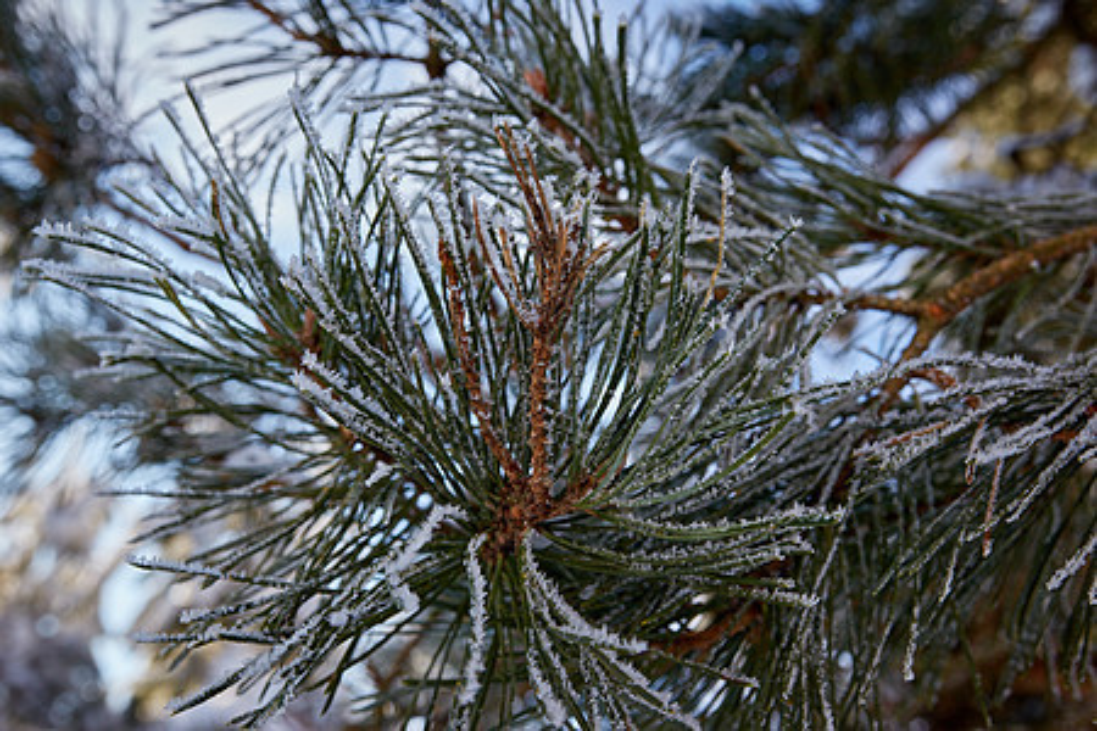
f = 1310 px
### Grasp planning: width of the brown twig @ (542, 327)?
~21 millimeters.

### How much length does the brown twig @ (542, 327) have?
~85 millimeters.

